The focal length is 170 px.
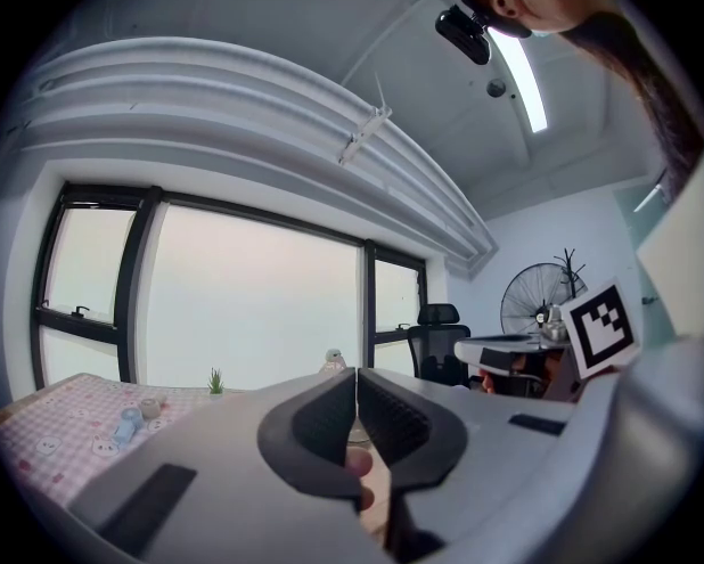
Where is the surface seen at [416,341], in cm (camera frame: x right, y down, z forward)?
(51.1, 47.3, 127.2)

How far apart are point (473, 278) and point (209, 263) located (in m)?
3.217

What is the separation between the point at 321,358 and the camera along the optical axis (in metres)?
1.223

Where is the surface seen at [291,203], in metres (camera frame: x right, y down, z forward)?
(-0.394, -0.508, 1.021)

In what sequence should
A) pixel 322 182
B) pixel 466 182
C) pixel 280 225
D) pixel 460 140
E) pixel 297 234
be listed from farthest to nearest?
1. pixel 466 182
2. pixel 460 140
3. pixel 297 234
4. pixel 280 225
5. pixel 322 182

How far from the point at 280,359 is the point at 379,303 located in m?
0.990

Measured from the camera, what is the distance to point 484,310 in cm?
220.0

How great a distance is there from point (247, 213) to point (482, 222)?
2.171 metres

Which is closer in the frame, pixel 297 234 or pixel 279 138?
pixel 279 138

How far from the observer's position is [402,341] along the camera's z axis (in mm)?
1717

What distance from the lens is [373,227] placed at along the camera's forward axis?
132.2 centimetres

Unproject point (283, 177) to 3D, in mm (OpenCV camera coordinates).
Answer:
(-414, -628, 898)

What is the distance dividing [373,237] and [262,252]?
93.0 cm

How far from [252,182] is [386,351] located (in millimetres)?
1695

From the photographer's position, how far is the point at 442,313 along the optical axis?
131.8cm

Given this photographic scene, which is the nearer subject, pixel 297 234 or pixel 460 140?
pixel 297 234

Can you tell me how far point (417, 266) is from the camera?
1998 mm

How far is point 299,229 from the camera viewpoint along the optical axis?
1255 millimetres

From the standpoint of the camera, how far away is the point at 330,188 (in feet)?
3.561

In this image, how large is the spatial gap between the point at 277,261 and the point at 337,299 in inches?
21.84

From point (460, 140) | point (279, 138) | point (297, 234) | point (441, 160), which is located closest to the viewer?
point (279, 138)

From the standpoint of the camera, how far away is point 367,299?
4.821ft

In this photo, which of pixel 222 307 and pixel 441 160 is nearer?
pixel 222 307
